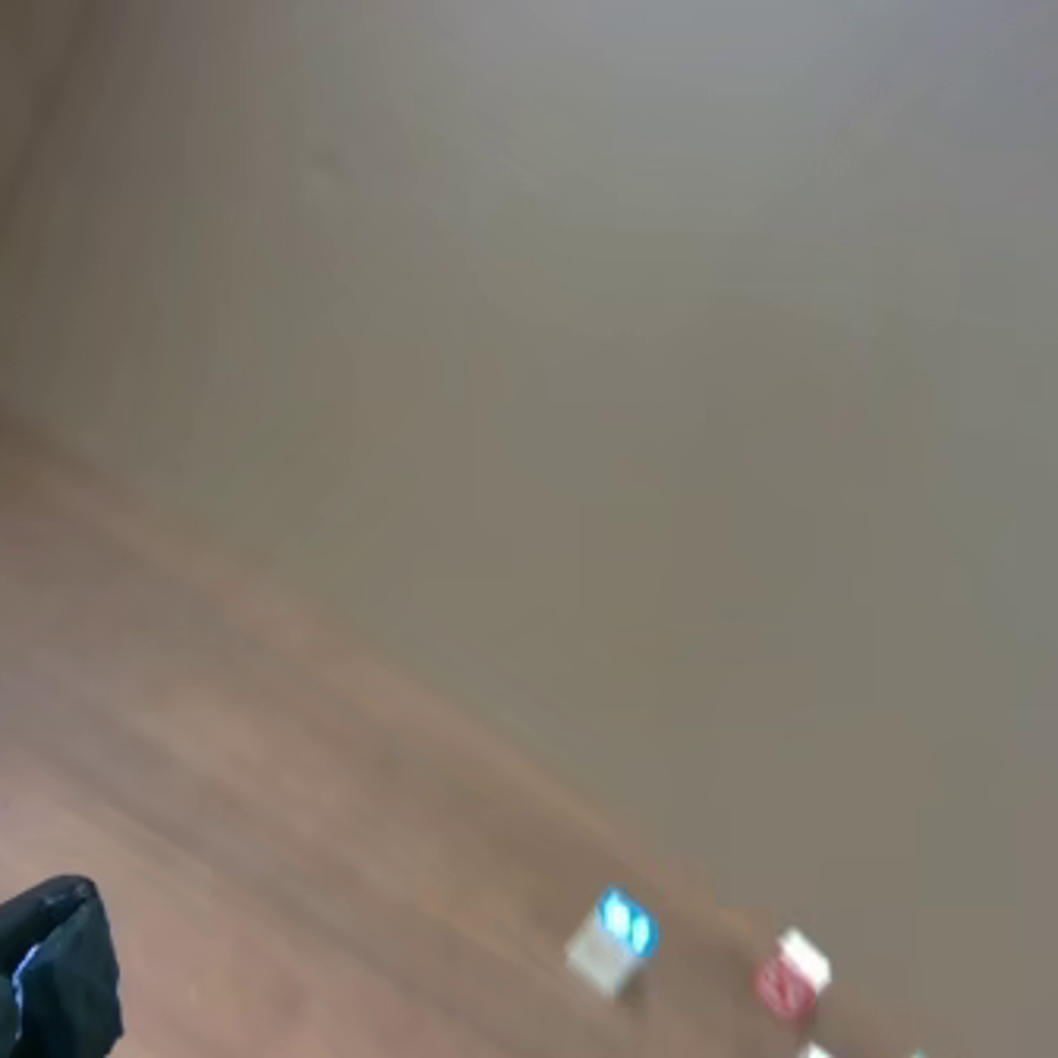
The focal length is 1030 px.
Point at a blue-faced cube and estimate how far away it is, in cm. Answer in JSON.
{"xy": [609, 949], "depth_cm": 50.8}
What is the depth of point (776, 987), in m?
0.587
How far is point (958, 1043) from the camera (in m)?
0.666
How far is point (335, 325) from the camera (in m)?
0.631
